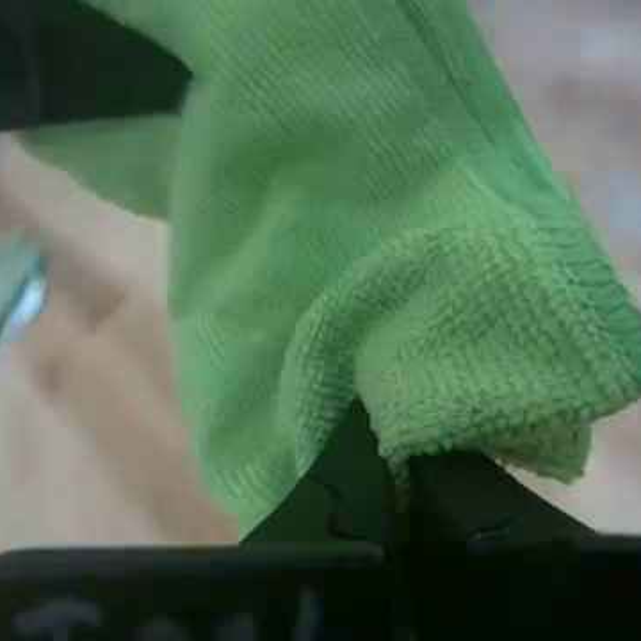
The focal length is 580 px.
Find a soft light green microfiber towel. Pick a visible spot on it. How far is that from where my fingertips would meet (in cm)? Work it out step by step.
Where the fingertips would meet: pixel (384, 422), depth ≈ 10.9 cm
Soft light green microfiber towel: pixel (392, 278), depth ≈ 10.5 cm
Ahead = object depth − fingertip depth = 10.5 − 10.9 = -0.4 cm
Right of the fingertips ≈ 0.1 cm
Down from the fingertips ≈ -2.7 cm
Straight-line distance = √(ahead² + right² + down²) = √((-0.4)² + 0.1² + (-2.7)²) = 2.7 cm
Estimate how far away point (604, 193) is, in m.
0.28
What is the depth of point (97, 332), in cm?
35.3
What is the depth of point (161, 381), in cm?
31.8
